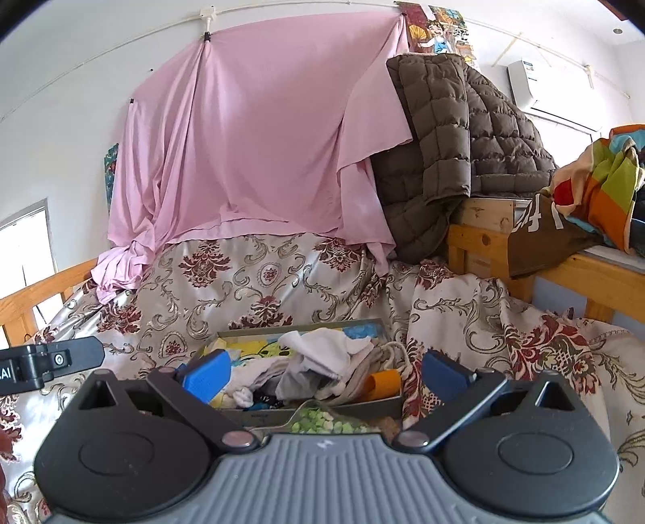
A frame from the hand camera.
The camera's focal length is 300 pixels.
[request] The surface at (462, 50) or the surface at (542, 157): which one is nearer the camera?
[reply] surface at (542, 157)
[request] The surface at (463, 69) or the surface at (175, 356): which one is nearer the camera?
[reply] surface at (175, 356)
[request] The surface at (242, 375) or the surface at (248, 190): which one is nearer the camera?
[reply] surface at (242, 375)
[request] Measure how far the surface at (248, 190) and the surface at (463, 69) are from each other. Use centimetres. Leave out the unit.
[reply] 87.5
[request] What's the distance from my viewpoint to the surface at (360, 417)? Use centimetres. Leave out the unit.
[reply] 30.7
